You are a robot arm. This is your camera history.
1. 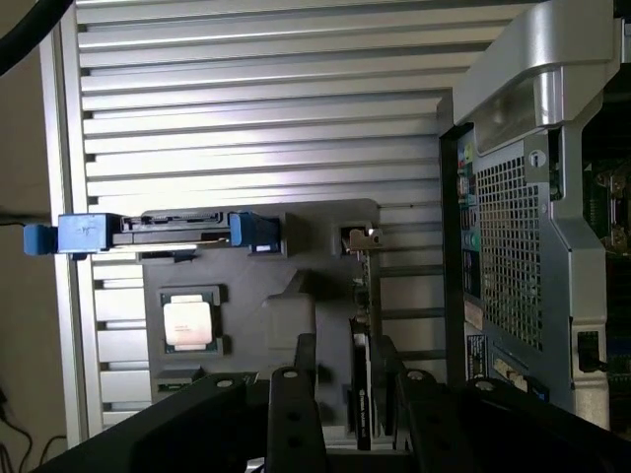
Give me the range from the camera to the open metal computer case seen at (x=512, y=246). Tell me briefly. Roughly 243 millimeters.
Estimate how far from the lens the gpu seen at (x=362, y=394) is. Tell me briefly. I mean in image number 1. 277 millimeters, roughly.
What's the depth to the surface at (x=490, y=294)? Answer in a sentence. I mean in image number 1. The surface at (x=490, y=294) sits about 281 millimeters away.
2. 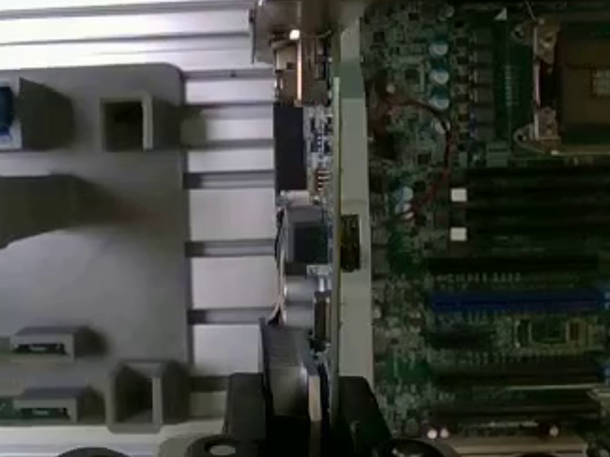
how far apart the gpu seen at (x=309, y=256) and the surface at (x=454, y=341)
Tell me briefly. Around 284 millimeters, point to point.
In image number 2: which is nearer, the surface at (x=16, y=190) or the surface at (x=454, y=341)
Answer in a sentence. The surface at (x=16, y=190) is closer to the camera.
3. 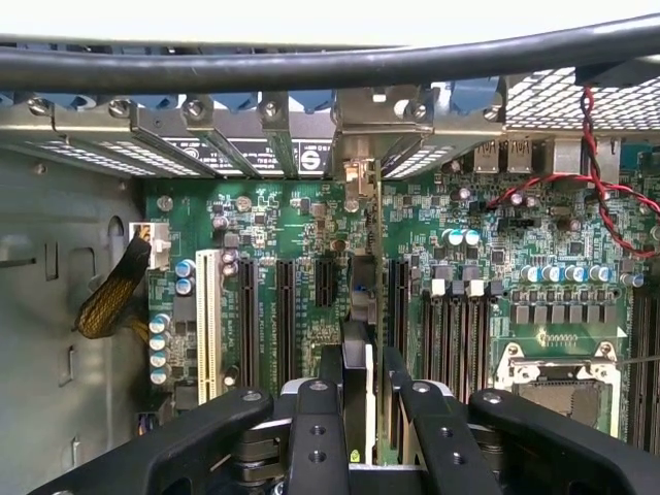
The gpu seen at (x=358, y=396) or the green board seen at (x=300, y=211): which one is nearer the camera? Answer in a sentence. I'd say the gpu.
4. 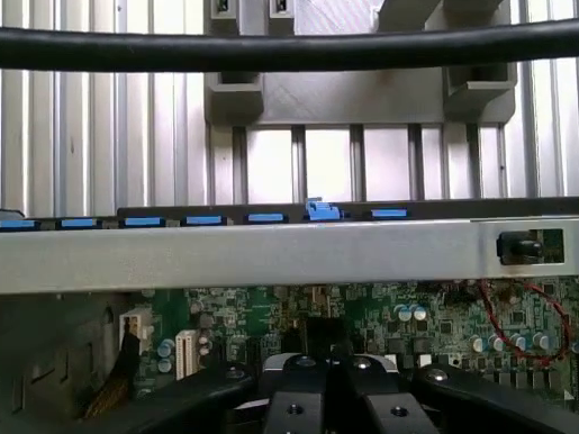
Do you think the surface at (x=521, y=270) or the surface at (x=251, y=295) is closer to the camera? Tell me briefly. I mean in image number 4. The surface at (x=521, y=270).
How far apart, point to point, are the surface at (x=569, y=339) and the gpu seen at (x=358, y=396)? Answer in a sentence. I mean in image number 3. It's about 165 millimeters.
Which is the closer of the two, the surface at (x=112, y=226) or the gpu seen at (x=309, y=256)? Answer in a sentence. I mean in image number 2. The closer one is the gpu seen at (x=309, y=256).
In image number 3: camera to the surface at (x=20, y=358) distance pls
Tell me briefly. Maybe 135 millimeters.
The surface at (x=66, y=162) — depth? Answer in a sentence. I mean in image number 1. I'd say 368 millimeters.
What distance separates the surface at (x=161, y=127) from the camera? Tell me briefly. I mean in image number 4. Looks like 294 millimeters.
